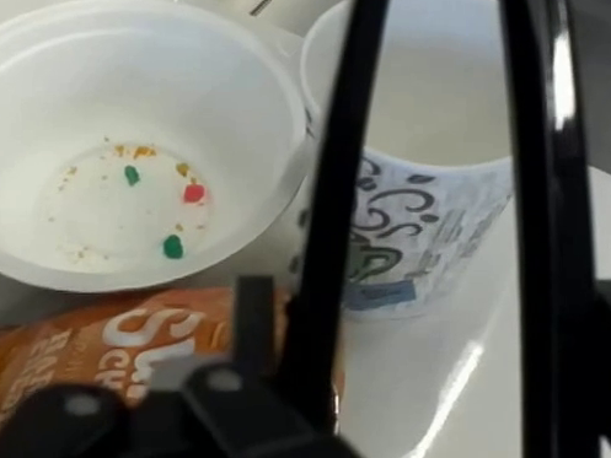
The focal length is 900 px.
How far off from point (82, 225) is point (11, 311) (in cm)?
5.0

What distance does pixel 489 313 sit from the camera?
1.252 ft

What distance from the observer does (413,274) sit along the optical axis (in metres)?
0.338

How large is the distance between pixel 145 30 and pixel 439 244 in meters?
0.173

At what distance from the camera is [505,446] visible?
1.134 ft

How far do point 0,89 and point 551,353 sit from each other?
0.293 meters

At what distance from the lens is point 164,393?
126 millimetres

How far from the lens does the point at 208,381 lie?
0.121 metres

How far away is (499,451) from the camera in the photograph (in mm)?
345

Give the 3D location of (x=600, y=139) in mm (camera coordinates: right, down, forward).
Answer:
(219, -67, 688)

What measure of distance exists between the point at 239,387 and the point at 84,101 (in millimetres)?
317

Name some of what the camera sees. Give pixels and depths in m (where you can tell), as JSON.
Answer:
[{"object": "white bowl", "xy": [155, 68], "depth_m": 0.410}, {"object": "cup", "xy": [413, 225], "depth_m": 0.304}, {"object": "bag", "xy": [6, 405]}]

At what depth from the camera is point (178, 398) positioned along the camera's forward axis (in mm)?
123

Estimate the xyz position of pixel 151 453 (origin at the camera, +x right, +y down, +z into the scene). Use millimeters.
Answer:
(-20, 29, 114)

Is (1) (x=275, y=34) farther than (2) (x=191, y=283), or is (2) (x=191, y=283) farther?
(1) (x=275, y=34)

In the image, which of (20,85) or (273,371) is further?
(20,85)

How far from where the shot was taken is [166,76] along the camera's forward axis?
41.2 centimetres
